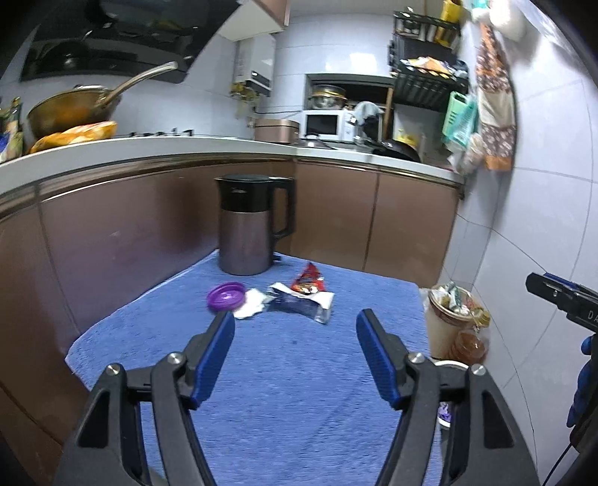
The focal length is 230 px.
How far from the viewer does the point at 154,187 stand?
0.42m

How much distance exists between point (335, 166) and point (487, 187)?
0.77m

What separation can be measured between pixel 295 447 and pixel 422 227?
1.15 meters

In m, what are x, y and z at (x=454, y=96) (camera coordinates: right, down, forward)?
(0.770, -0.750, 0.714)

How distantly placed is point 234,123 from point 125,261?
4.559 feet

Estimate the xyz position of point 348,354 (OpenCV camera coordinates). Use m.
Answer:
(0.085, 0.168, 0.340)

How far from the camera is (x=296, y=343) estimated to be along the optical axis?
14.31 inches

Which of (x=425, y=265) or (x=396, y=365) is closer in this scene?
(x=396, y=365)

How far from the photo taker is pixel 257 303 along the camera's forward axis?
1.442 ft

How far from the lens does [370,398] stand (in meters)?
0.26

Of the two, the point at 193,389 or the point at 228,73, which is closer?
the point at 193,389

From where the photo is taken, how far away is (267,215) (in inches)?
21.62

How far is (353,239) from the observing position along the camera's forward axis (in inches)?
48.03

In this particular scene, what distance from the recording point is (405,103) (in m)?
1.26

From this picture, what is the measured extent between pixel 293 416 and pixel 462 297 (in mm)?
1006

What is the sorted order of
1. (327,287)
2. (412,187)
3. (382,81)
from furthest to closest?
1. (382,81)
2. (412,187)
3. (327,287)

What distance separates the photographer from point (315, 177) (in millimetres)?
1172

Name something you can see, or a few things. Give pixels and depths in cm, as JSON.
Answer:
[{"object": "blue towel-covered table", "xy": [284, 359], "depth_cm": 32.9}, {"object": "steel kettle", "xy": [249, 228], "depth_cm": 53.1}, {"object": "red snack wrapper", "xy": [309, 281], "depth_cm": 51.3}, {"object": "purple lid", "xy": [225, 296], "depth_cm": 45.2}, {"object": "crumpled white tissue", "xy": [251, 304], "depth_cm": 43.7}]
